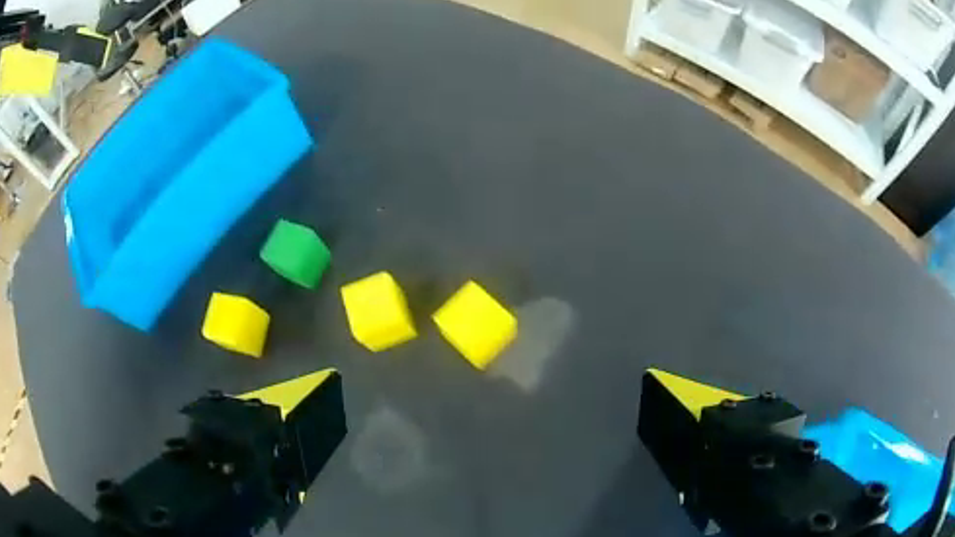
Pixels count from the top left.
Question: How wide should I open the fingers to get around the rearmost yellow cube?
A. 0.04 m
B. 0.01 m
C. 0.02 m
Answer: A.

